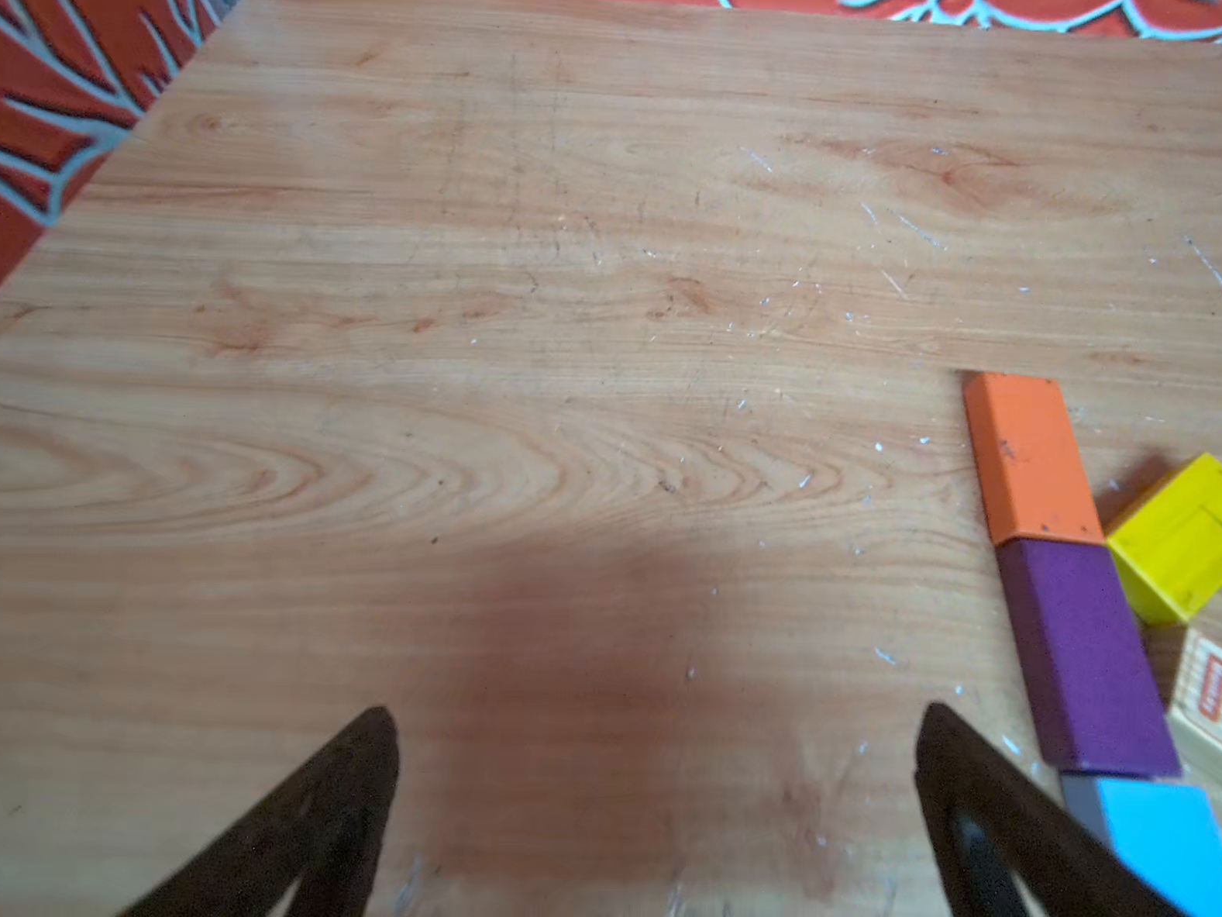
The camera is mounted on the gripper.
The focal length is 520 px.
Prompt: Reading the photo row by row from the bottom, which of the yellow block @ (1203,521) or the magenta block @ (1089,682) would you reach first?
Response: The magenta block.

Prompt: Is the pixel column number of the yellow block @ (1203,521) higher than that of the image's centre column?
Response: Yes.

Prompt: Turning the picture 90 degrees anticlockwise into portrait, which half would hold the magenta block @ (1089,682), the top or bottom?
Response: Top.

